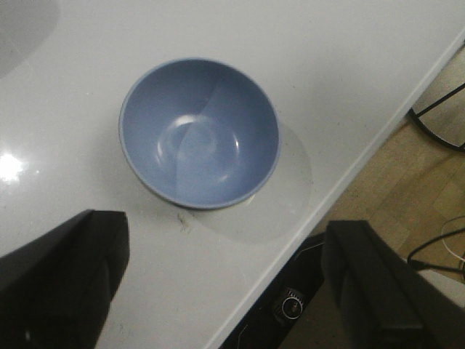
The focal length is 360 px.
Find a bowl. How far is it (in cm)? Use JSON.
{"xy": [199, 134], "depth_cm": 35.3}
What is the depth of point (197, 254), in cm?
33.7
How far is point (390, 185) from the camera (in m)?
1.253
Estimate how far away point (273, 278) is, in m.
0.338
